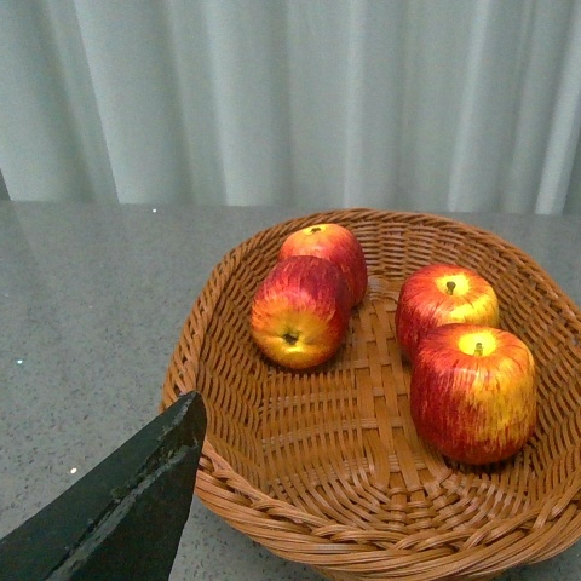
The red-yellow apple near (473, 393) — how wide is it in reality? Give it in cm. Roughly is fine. About 6 centimetres, judging by the image.
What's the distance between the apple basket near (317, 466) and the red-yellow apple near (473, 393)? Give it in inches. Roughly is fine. I get 4 inches.
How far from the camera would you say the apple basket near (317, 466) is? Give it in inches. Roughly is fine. I'd say 10 inches.
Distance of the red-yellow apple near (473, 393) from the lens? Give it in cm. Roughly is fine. It's 23 centimetres away.
